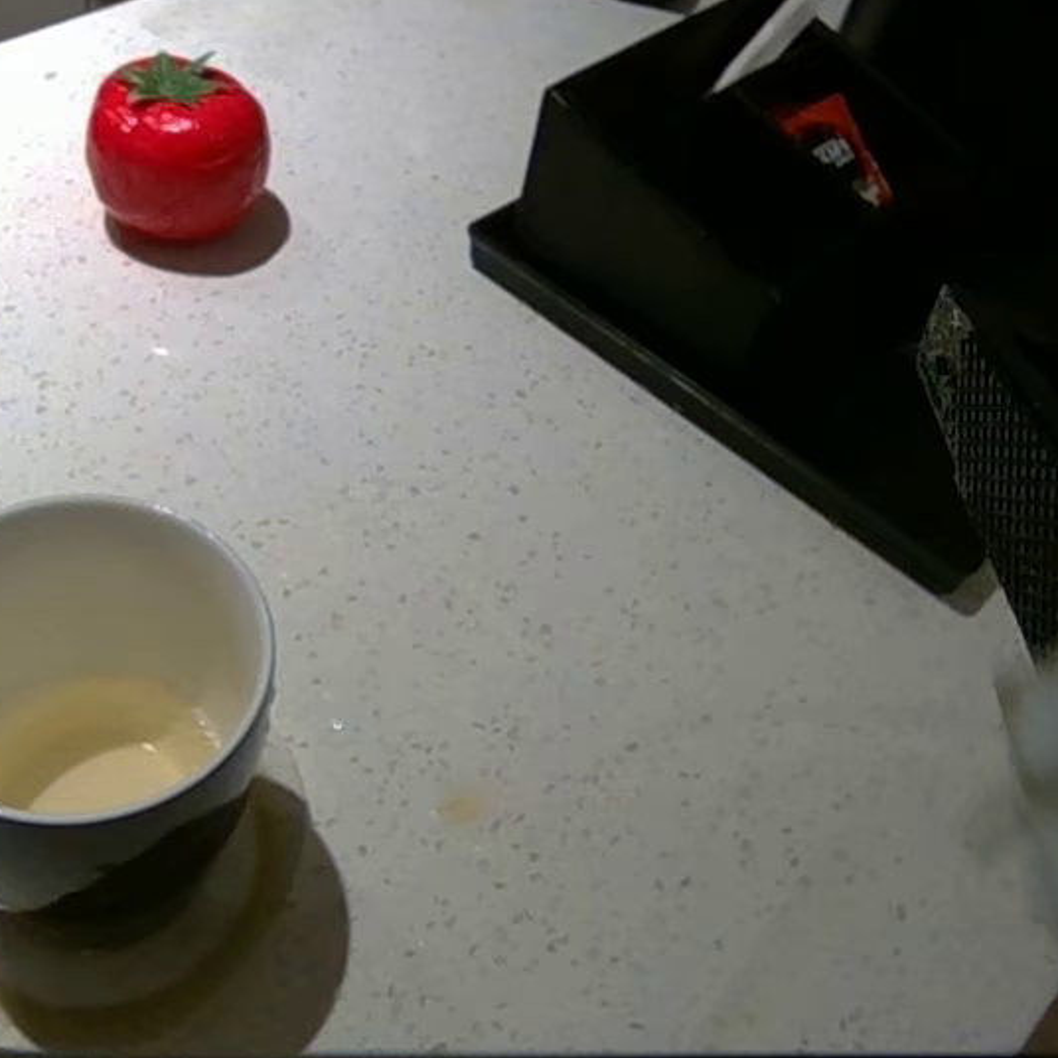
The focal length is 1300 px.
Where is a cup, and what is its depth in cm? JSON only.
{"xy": [89, 670], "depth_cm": 36.3}
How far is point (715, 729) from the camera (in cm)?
41.1
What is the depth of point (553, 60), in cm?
69.6
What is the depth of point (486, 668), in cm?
42.1
